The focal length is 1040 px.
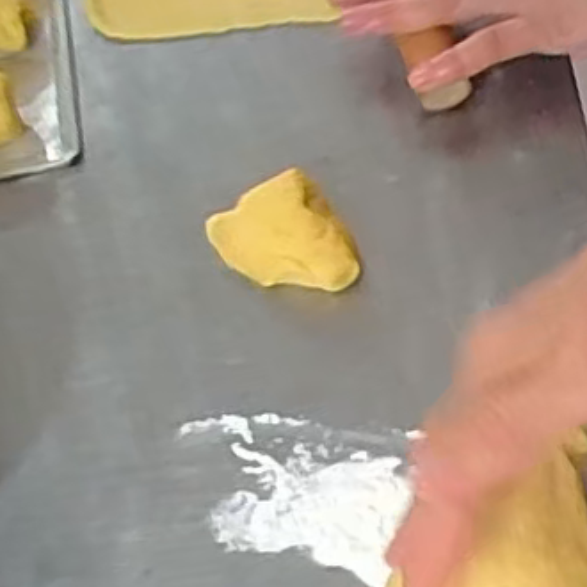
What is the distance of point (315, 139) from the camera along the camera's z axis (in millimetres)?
523

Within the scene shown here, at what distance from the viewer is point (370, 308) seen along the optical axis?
1.558 ft

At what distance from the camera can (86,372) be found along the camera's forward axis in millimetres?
479

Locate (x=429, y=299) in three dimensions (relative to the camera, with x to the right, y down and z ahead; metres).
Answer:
(0.063, 0.003, 0.472)

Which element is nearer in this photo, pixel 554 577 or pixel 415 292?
pixel 554 577

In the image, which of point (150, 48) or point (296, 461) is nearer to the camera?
point (296, 461)

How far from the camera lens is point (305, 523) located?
0.436m

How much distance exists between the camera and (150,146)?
530mm

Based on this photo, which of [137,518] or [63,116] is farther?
[63,116]

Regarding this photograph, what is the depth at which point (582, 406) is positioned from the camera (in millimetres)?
273

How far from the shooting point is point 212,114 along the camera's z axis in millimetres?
537

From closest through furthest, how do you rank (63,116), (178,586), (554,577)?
(554,577), (178,586), (63,116)

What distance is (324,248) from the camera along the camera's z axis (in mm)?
463

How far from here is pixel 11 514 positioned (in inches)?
17.94

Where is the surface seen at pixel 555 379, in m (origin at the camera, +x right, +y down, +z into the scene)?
(0.071, 0.024, 0.277)

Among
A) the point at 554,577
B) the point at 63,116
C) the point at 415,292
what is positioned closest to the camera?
the point at 554,577

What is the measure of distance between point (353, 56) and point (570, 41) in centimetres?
12.2

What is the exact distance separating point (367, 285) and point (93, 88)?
7.01 inches

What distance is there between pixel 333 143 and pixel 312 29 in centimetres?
7.1

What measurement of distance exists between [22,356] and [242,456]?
111mm

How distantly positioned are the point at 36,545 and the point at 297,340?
140 millimetres

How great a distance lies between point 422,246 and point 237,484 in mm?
138

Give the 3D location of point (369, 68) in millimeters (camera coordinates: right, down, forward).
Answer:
(40, -117, 541)
